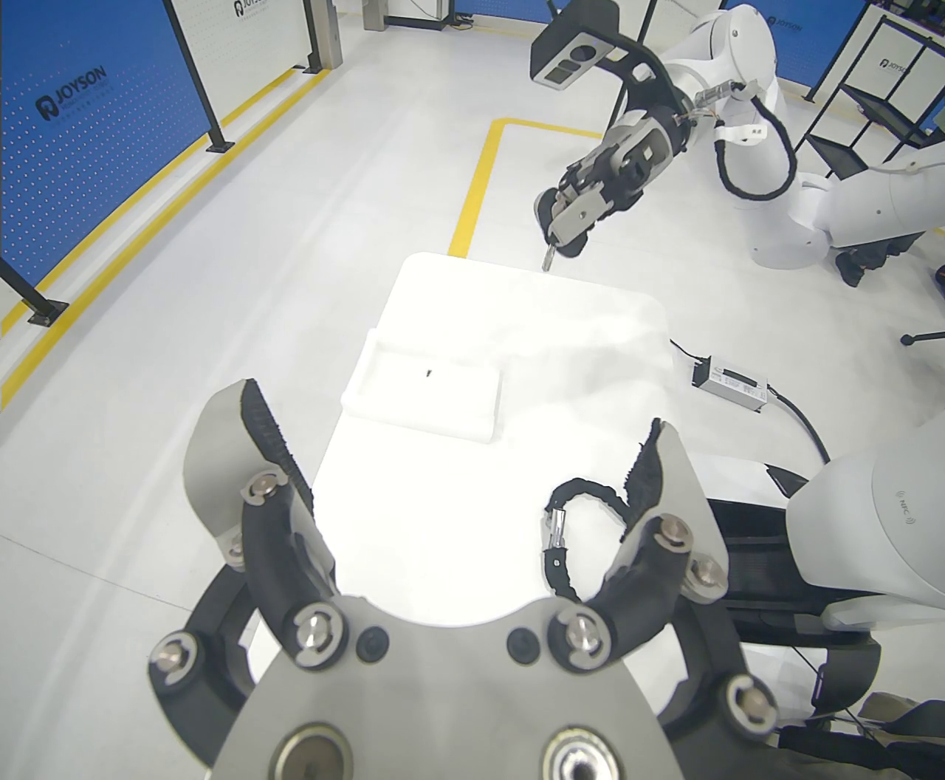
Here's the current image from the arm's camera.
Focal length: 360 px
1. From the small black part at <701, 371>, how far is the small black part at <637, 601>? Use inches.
That's roughly 67.1 in.
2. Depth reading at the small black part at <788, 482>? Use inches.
Roughly 34.8 in.
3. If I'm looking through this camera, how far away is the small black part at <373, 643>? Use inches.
Approximately 2.3 in.
